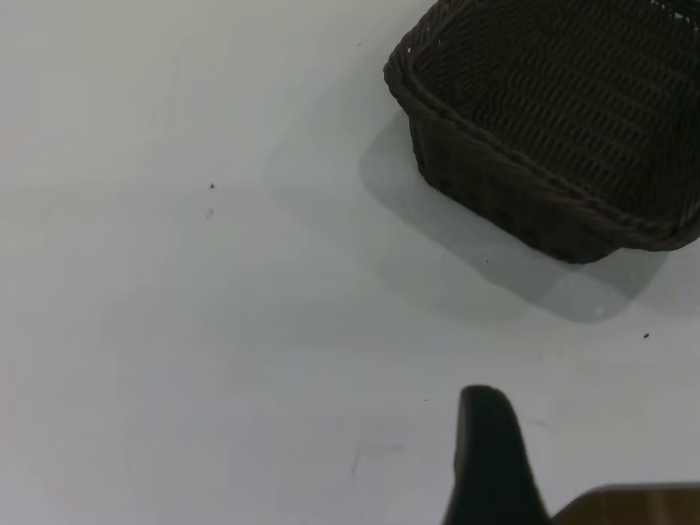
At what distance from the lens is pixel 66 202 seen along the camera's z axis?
494mm

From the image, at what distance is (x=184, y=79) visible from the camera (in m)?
0.545

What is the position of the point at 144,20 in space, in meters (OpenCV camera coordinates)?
(-0.158, -0.186, 0.571)

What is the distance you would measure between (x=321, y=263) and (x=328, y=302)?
29 mm

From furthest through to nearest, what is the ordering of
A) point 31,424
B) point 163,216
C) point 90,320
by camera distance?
point 163,216, point 90,320, point 31,424

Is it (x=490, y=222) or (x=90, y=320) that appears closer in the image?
(x=90, y=320)

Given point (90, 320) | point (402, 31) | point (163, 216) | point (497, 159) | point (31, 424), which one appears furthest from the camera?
point (402, 31)

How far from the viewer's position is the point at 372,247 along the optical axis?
1.584 ft

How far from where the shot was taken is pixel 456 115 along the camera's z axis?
1.323ft

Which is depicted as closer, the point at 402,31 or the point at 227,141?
the point at 227,141

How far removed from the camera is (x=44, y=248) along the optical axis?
1.566ft

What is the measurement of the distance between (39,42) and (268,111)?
7.25 inches

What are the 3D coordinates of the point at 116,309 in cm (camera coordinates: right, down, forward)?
(-14.6, 3.0, 45.8)

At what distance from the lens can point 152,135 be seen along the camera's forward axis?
52.1 centimetres

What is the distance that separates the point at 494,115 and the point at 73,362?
0.324 metres

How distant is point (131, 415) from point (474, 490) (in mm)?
368

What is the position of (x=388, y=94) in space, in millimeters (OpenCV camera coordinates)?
(28, -124, 543)

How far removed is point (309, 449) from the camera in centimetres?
41.9

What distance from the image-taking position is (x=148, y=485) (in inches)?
16.07

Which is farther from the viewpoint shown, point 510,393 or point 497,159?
point 510,393

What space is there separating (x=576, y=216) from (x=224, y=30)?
1.054 feet

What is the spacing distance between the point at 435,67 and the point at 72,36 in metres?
0.288

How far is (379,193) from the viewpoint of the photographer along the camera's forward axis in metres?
0.503
